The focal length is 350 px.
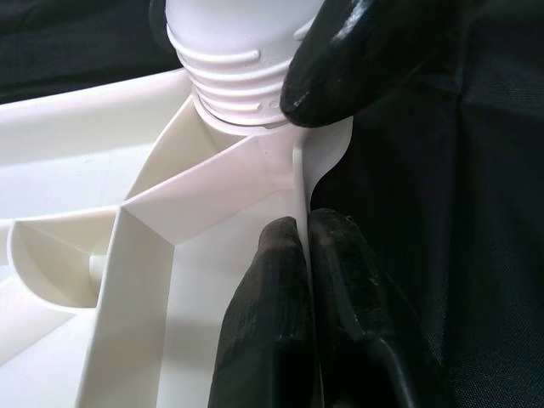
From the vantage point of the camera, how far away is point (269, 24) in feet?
0.286

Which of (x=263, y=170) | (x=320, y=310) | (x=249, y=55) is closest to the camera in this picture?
(x=320, y=310)

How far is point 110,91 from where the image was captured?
155 mm

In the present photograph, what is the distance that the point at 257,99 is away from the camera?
10.3 centimetres

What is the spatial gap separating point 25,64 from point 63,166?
0.288 ft

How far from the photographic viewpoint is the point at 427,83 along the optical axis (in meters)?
0.159

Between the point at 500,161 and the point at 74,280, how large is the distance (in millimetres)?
180

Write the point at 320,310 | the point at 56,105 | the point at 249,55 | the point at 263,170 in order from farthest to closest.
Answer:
1. the point at 56,105
2. the point at 263,170
3. the point at 249,55
4. the point at 320,310

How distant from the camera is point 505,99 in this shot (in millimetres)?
148

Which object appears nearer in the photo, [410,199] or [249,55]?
[249,55]

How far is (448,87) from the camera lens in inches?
6.15

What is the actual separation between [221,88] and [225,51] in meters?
0.012

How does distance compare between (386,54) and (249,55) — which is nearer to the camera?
(386,54)

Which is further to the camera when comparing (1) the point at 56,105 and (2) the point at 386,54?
(1) the point at 56,105

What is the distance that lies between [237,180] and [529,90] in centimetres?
13.4

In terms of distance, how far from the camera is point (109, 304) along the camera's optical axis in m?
0.108

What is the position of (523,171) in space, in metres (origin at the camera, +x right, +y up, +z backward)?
(0.096, 0.013, -0.133)

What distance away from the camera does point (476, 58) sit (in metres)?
0.160

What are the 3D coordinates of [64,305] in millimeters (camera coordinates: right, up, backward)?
(-81, -38, -130)

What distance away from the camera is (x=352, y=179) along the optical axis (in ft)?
0.462

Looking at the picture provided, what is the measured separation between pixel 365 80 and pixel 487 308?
8.9 cm

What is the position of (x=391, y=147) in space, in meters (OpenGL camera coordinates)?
(0.049, 0.024, -0.146)
